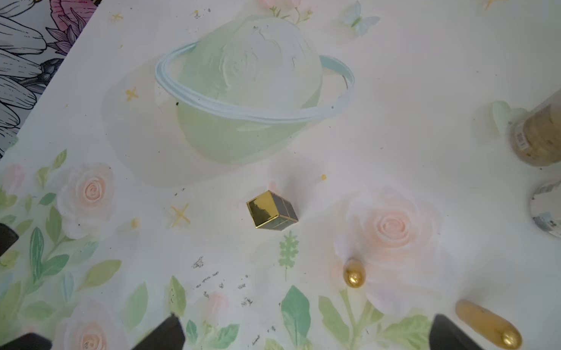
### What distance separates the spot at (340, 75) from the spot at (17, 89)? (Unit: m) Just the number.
0.516

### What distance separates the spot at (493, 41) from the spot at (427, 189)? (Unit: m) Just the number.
0.172

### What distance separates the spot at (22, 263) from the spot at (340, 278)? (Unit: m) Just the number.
0.423

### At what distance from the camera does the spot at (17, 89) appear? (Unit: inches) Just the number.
18.0

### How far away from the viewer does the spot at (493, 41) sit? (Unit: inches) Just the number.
10.3

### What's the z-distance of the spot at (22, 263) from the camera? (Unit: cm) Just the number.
37.4

